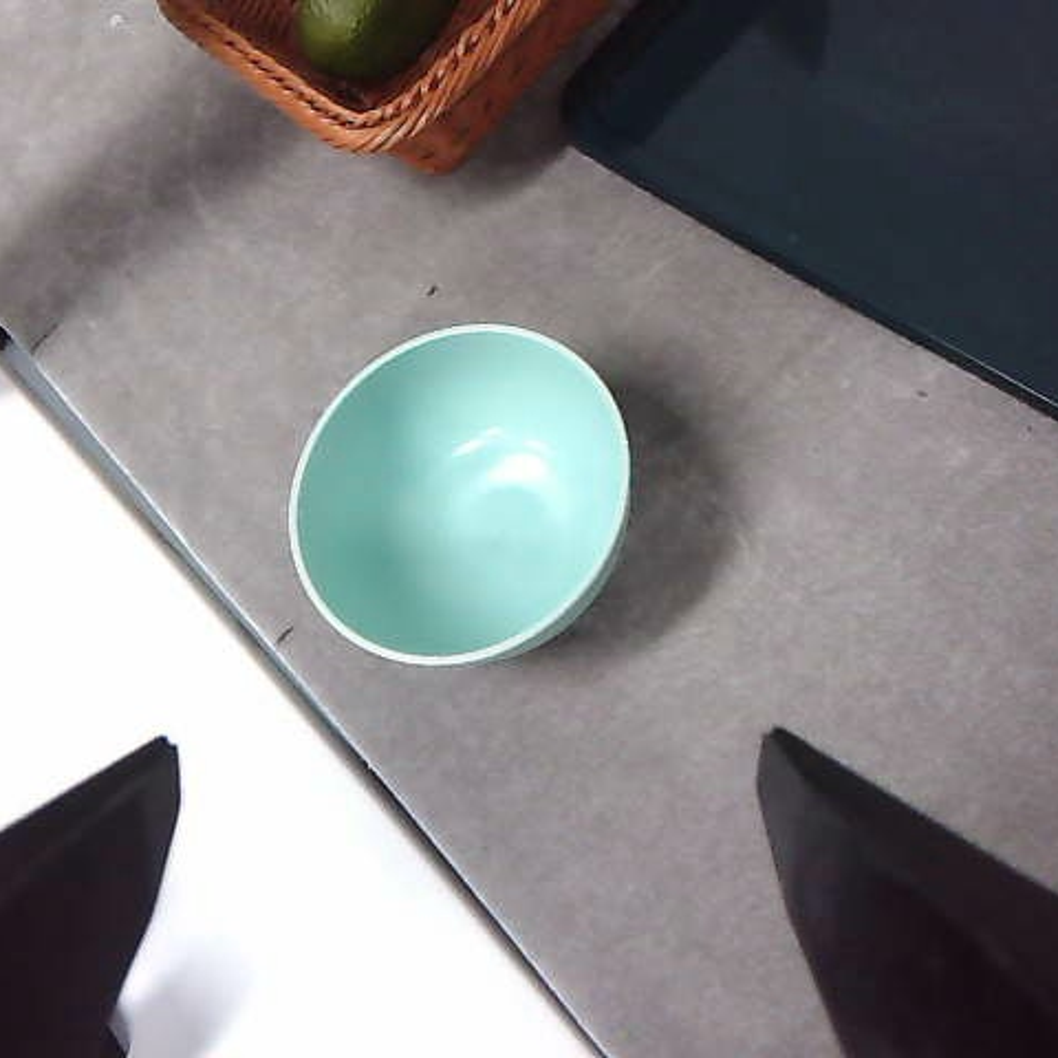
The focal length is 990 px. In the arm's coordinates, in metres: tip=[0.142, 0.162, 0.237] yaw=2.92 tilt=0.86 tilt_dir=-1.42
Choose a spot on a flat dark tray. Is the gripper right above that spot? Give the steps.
Flat dark tray: at (937, 179)
Going straight down, the gripper lands at: (734, 889)
Gap right in the image: about 0.095 m
Gap up in the image: about 0.237 m
Image right, in the arm's axes = (cos(yaw), sin(yaw)) = (cos(2.92), sin(2.92)) = (-0.976, 0.220)
Image up, in the arm's axes = (-sin(yaw), cos(yaw)) = (-0.220, -0.976)
Move = gap right * image right + gap up * image up = 0.095 * (-0.976, 0.220) + 0.237 * (-0.220, -0.976) = (-0.145, -0.210) m
Target = tip + move = (0.142, 0.162) + (-0.145, -0.210) = (-0.003, -0.048) m
Length of the move = sqrt((-0.145)^2 + (-0.210)^2) = 0.255 m
Lined up (within 0.02 m)? 0.255 >= 0.02, so no
